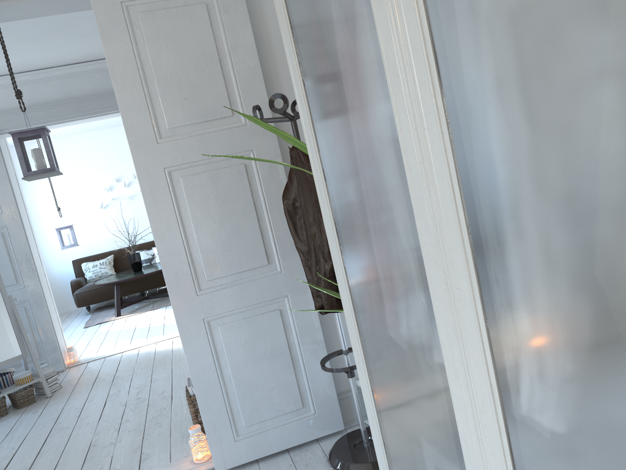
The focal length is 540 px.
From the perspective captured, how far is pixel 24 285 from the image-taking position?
16.7 ft

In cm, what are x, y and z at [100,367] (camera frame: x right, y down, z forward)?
(-200, 115, 510)

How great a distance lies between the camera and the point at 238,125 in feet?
8.29

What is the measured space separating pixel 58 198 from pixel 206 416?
7.45 meters

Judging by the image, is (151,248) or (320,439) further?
(151,248)

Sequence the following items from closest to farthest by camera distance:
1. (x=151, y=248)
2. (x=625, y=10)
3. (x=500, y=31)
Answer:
(x=625, y=10) → (x=500, y=31) → (x=151, y=248)

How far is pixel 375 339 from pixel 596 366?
1245mm

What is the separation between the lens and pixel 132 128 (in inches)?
95.0

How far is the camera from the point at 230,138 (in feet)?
8.27

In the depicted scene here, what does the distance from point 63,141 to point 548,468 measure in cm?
863

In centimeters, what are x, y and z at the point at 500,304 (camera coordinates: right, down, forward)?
(94, 30, 273)

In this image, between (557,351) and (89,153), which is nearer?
(557,351)

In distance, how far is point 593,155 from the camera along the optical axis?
8.24ft

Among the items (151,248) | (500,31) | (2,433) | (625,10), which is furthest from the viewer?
(151,248)

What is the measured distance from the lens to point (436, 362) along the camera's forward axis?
2972mm

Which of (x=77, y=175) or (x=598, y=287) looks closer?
(x=598, y=287)

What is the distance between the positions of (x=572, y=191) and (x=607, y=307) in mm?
559

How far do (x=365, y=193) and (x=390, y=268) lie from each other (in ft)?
1.66

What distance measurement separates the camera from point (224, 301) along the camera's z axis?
257cm

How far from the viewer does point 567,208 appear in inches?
101

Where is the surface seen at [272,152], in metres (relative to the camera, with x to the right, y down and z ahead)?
(-0.19, -0.44, 2.57)

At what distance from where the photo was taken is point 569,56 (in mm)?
2532

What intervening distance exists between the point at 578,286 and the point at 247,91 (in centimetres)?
178
